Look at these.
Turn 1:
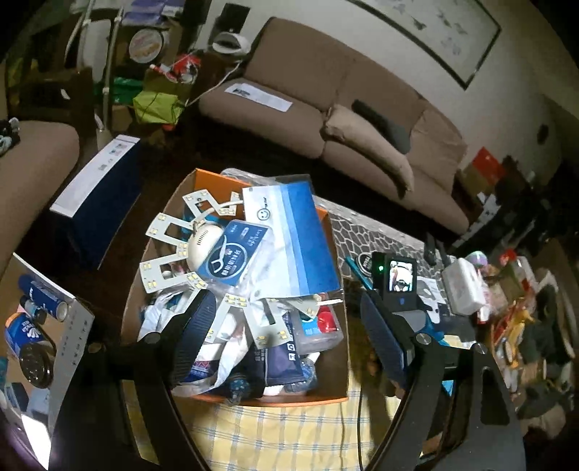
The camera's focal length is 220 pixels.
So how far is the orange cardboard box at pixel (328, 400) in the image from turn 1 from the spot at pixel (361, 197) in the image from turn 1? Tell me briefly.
About 105 cm.
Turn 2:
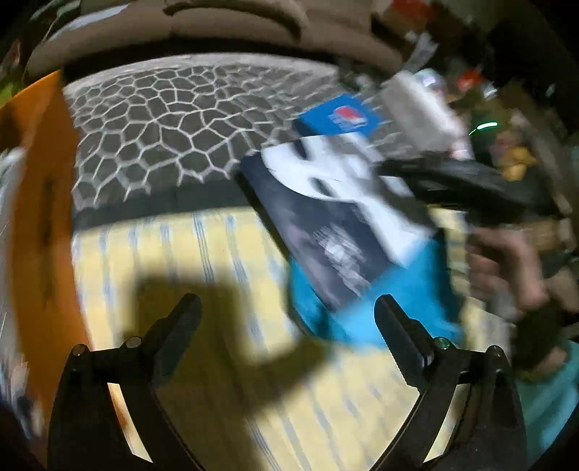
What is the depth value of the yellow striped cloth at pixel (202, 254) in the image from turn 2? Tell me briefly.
Roughly 16 cm.
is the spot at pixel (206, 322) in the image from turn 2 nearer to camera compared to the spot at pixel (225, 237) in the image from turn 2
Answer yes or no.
yes
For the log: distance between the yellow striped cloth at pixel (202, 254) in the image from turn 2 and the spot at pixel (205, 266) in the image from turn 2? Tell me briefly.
Straight line: 1 cm.
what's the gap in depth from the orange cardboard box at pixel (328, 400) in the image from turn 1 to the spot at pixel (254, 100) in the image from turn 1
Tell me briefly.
Just about 68 cm.
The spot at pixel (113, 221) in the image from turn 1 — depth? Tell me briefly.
I'd say 61 cm.
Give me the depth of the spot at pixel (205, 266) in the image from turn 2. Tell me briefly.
That's 16 cm.
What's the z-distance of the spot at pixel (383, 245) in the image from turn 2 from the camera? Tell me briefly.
The camera is 20 cm from the spot at pixel (383, 245) in the image from turn 2.
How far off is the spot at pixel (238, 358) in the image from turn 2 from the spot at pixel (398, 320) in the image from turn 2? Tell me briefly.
About 11 cm apart.
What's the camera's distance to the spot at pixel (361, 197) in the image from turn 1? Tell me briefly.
I'd say 111 cm.
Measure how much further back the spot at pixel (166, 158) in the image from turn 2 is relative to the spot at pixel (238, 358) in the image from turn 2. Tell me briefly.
4 cm more distance.
